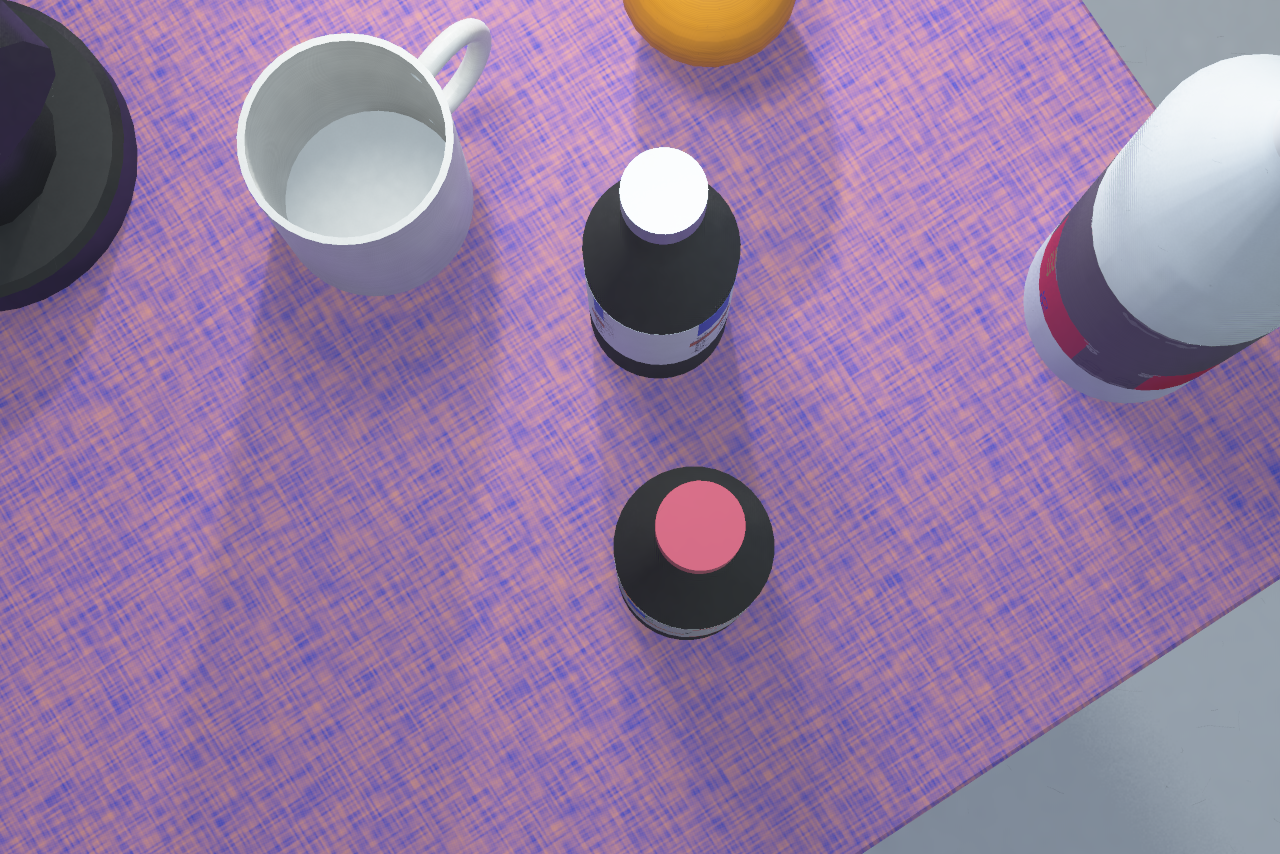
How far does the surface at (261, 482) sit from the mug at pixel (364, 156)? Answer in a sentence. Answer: A string stretched from the mug at pixel (364, 156) to the surface at (261, 482) would measure 0.150 m.
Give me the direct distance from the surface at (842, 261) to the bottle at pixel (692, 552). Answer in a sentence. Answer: The 3D distance between the surface at (842, 261) and the bottle at pixel (692, 552) comes to 0.282 m.
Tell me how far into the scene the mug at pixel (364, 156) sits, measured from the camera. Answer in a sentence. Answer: The camera sees the mug at pixel (364, 156) at a depth of 1.016 m.
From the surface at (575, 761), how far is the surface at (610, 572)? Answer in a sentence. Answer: distance from the surface at (575, 761) to the surface at (610, 572) is roughly 0.082 m
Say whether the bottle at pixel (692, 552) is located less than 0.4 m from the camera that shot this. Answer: No.
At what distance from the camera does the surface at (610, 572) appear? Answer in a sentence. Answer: Judging by eye, the surface at (610, 572) is 0.997 m from the camera.
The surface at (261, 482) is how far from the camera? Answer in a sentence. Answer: The scene depth at the surface at (261, 482) is 1.002 m.
